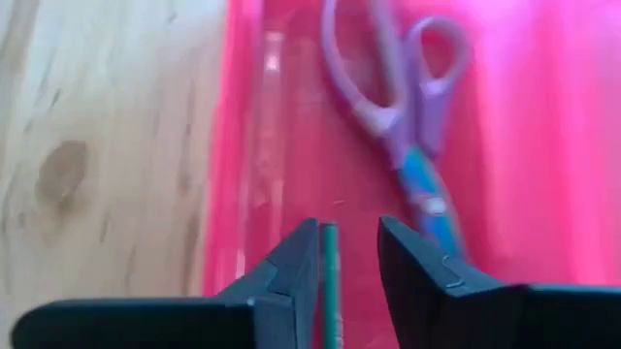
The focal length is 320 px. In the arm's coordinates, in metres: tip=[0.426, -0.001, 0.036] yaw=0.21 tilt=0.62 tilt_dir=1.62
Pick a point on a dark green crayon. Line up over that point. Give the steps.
Dark green crayon: at (329, 281)
Where the gripper would land: (331, 236)
Offset right in the picture ≈ -0.002 m
Offset up in the picture ≈ -0.019 m
Picture right, in the arm's axes = (cos(yaw), sin(yaw)) = (cos(0.21), sin(0.21)) = (0.978, 0.208)
Picture up, in the arm's axes = (-sin(yaw), cos(yaw)) = (-0.208, 0.978)
Move = offset right × picture right + offset up × picture up = -0.002 × (0.978, 0.208) + (-0.019) × (-0.208, 0.978) = (0.002, -0.019) m
Target = tip + move = (0.426, -0.001) + (0.002, -0.019) = (0.428, -0.020) m
Distance to move = √(0.002² + (-0.019)²) = 0.019 m
Lined up to begin with (within 0.02 m)? 0.019 < 0.02, so yes
